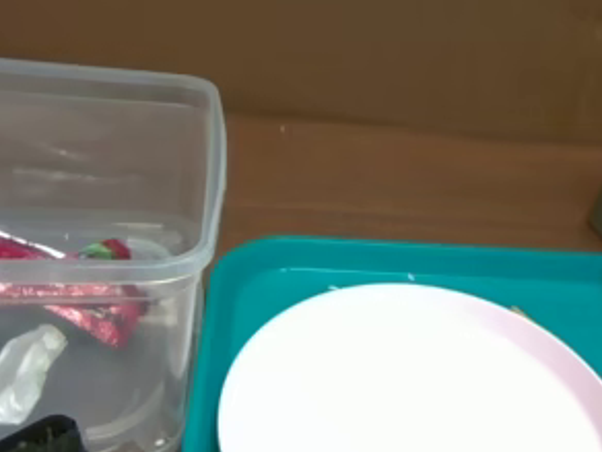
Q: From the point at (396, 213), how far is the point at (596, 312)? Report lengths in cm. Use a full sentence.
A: The Euclidean distance from the point at (396, 213) to the point at (596, 312) measures 15.9 centimetres.
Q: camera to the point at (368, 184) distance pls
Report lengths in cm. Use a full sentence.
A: From the lens, the point at (368, 184) is about 52.1 centimetres away.
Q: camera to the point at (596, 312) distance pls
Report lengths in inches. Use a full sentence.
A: In this image, the depth of the point at (596, 312) is roughly 15.6 inches.
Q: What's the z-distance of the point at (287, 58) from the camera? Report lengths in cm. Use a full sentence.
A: The z-distance from the camera to the point at (287, 58) is 58.9 centimetres.
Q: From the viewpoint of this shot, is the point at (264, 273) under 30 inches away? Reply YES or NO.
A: YES
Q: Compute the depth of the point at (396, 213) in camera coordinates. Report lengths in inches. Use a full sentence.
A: From the viewpoint of this photo, the point at (396, 213) is 19.2 inches away.
